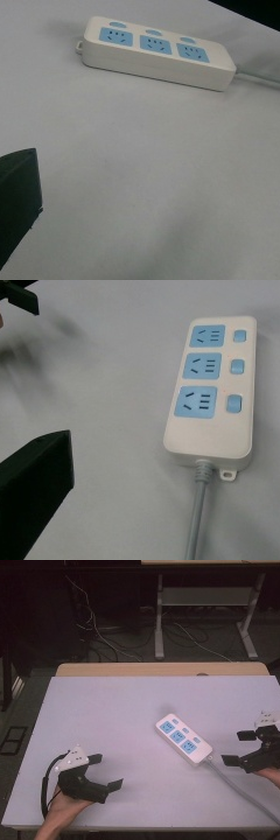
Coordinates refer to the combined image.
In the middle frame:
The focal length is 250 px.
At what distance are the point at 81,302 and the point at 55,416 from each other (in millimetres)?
227

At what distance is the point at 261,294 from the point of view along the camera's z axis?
311 millimetres

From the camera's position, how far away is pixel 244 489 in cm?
19.5

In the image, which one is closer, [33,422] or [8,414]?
[33,422]

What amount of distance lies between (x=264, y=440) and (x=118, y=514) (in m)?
0.140

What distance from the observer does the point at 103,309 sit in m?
0.399

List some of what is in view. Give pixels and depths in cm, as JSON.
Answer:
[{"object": "power strip", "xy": [213, 387], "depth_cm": 22.1}]

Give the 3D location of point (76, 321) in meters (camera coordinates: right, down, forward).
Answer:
(-0.097, -0.153, 0.403)

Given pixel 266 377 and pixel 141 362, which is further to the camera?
pixel 141 362

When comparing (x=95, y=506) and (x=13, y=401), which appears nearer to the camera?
(x=95, y=506)

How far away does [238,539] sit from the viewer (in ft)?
0.584

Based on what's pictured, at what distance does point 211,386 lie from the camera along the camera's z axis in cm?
22.2

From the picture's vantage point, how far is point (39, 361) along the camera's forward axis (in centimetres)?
37.4

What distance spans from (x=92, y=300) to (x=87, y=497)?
1.077 feet

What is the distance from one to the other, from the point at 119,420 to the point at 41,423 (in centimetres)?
9.8

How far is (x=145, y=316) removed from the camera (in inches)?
14.08

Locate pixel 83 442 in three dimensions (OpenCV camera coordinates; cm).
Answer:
(-5.8, 2.4, 27.1)

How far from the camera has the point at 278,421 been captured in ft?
0.707
